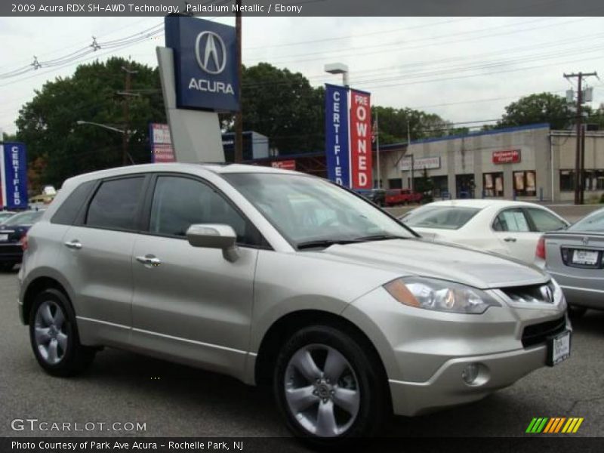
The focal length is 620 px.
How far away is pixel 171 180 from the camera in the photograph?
15.3 feet

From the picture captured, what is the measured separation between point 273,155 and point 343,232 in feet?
248

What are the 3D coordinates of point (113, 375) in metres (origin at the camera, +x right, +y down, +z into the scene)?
(-1.61, 1.27, 5.30)

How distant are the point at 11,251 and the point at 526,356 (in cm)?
1369

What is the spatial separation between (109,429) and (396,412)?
6.30ft

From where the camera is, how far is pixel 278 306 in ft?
12.0

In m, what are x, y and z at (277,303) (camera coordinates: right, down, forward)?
(-0.15, 0.46, 3.68)

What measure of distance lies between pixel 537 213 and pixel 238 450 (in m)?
7.02

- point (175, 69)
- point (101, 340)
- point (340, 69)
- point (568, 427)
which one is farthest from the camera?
point (340, 69)

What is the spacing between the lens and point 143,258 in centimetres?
444

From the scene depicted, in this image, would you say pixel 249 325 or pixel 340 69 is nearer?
pixel 249 325

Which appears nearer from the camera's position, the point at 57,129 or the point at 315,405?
the point at 315,405

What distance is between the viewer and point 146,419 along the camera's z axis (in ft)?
13.8

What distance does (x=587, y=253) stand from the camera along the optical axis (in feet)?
21.4

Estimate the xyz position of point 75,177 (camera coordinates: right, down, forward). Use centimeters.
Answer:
(-202, -43, 552)

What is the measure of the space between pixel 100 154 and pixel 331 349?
66.4 meters

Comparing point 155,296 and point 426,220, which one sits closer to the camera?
point 155,296

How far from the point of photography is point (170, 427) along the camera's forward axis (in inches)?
159

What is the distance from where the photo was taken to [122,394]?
4766 millimetres

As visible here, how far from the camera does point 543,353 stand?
3566 mm

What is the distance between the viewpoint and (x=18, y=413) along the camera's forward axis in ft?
14.3

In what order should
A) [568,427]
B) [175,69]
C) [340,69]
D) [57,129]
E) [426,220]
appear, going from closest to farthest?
[568,427] < [426,220] < [175,69] < [340,69] < [57,129]

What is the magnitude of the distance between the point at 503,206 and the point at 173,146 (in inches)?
290
